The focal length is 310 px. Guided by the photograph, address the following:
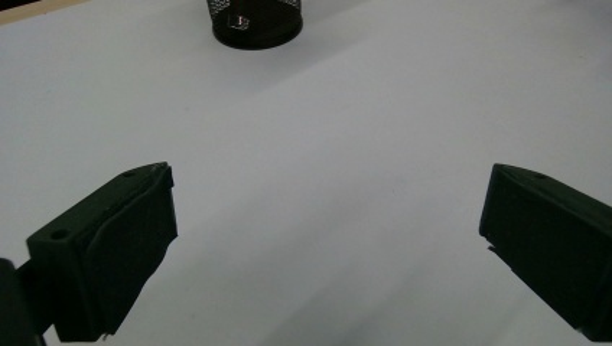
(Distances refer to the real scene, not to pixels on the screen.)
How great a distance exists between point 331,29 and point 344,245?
0.692ft

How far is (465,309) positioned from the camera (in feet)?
0.45

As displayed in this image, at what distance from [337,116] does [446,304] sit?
13.0 cm

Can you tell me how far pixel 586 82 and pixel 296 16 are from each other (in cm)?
23.3

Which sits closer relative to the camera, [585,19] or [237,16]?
[237,16]

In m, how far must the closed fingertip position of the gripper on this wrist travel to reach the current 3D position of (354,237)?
0.05

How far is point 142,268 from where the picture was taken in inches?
2.98

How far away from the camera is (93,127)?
0.21m

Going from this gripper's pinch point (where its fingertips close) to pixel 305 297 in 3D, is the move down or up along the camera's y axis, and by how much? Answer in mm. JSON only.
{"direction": "down", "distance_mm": 49}

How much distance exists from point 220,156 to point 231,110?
0.04 meters

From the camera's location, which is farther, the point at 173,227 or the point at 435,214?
the point at 435,214

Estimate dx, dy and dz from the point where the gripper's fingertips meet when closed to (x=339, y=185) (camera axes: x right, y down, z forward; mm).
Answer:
(10, -1, 65)

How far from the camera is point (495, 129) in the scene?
0.669 ft

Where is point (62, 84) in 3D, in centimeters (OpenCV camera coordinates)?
(-18.8, -6.9, 24.0)

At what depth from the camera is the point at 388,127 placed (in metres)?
0.21

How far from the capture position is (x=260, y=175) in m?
0.18

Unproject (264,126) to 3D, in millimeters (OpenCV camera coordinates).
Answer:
(-27, -31, 208)

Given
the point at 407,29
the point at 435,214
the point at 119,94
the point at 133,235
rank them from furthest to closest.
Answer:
the point at 407,29, the point at 119,94, the point at 435,214, the point at 133,235

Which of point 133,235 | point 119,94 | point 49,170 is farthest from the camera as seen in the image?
point 119,94

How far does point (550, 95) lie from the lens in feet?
0.73

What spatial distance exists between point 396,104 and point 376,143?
4.2 centimetres

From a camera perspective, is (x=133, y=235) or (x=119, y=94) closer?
(x=133, y=235)

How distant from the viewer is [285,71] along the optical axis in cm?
24.5

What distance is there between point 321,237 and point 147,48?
0.23m

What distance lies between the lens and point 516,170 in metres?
0.08

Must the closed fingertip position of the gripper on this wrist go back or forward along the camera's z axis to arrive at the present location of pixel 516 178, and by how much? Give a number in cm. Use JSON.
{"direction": "back", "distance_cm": 3.3}

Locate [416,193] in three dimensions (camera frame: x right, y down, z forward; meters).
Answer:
(0.061, 0.011, 0.174)
